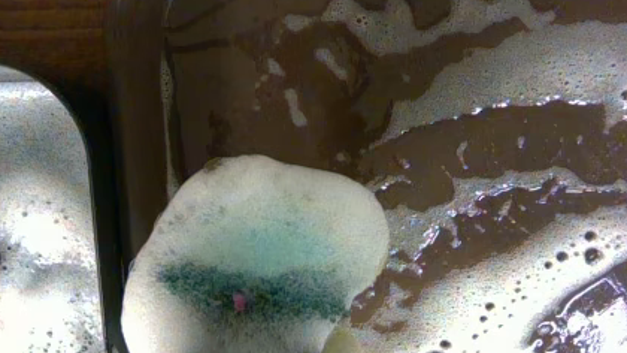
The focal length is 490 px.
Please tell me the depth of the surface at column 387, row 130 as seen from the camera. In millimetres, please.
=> 155 mm
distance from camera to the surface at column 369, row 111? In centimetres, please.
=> 15.3 cm
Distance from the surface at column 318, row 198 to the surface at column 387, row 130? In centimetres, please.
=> 7.0 cm
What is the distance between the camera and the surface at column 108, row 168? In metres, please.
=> 0.129 m
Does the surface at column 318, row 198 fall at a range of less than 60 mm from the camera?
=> no
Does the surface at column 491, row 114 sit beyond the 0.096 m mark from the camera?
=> yes
